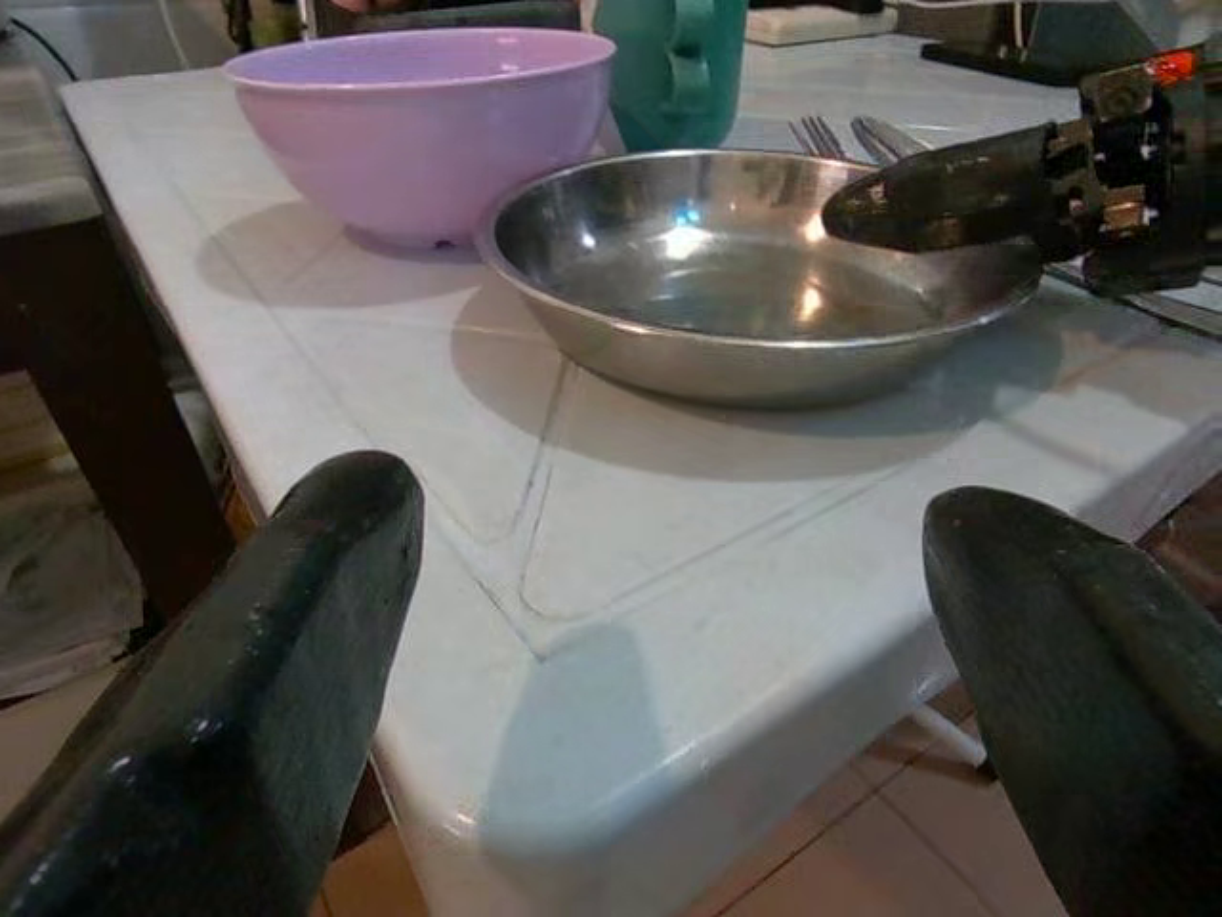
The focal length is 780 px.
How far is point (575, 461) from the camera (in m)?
0.189
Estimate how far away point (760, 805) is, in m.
0.142
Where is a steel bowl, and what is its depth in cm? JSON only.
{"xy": [680, 272], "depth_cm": 27.0}
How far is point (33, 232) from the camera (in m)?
0.388
